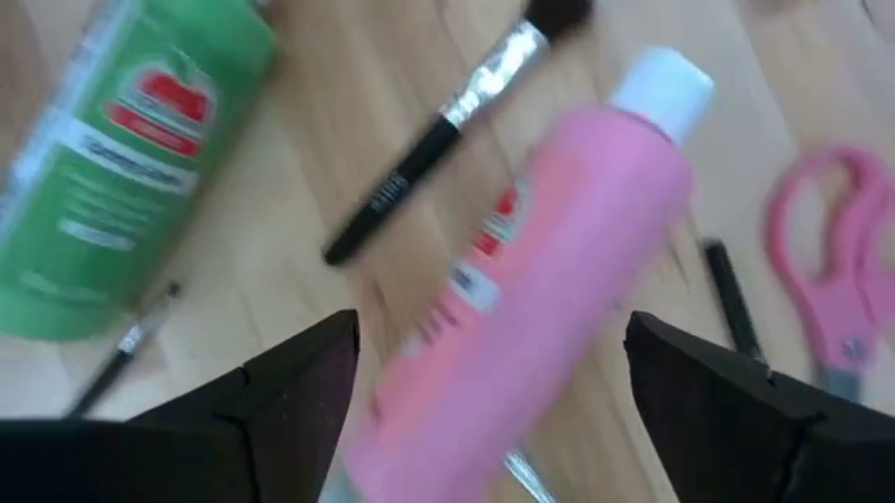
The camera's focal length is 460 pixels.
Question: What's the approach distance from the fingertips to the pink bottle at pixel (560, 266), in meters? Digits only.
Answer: 0.022

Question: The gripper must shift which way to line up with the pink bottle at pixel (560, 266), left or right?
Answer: right

